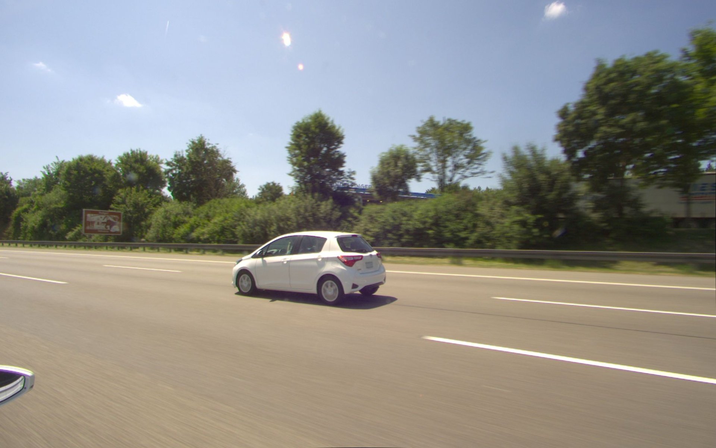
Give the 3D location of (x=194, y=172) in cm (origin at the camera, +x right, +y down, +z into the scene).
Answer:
(-1851, -632, 4123)

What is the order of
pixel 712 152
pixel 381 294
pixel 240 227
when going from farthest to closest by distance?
pixel 240 227, pixel 712 152, pixel 381 294

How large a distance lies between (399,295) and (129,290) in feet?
22.8

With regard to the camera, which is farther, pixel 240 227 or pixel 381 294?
pixel 240 227

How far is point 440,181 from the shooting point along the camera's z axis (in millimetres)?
26512

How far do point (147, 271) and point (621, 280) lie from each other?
53.5ft

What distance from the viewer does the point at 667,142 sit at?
2320cm

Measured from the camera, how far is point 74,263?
58.2 feet

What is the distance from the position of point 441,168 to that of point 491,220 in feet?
22.1

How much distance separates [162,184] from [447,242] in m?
44.4

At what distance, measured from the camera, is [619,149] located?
19.1 m

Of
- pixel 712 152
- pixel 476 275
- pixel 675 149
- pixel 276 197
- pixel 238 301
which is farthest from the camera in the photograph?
pixel 276 197

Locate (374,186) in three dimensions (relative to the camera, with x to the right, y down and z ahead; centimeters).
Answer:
(118, -317, 2738)

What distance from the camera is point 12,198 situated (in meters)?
61.9

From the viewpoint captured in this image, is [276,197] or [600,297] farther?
[276,197]

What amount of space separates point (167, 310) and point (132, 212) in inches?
1607

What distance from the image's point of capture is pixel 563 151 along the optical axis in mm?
21994

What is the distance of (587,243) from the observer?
20084mm

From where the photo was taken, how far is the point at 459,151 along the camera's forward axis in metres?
26.2

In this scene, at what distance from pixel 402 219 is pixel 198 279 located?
15176 millimetres

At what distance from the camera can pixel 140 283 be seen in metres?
10.9

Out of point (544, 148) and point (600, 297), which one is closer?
point (600, 297)

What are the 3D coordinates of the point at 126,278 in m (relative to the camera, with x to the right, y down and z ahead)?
(-7.57, 1.49, 11.95)
